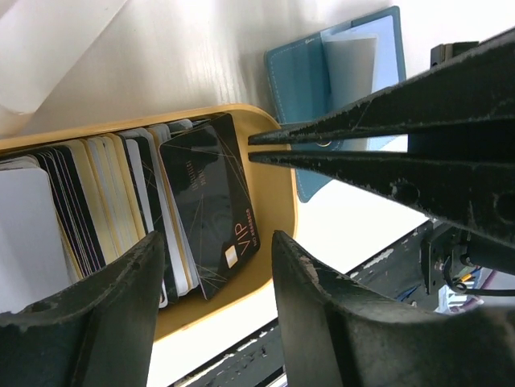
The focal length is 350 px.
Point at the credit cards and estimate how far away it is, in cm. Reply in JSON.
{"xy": [116, 201], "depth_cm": 15.2}
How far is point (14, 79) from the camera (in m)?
0.132
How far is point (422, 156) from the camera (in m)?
0.113
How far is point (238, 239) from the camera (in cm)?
19.7
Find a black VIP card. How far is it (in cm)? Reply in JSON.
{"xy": [209, 201], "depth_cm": 17.8}
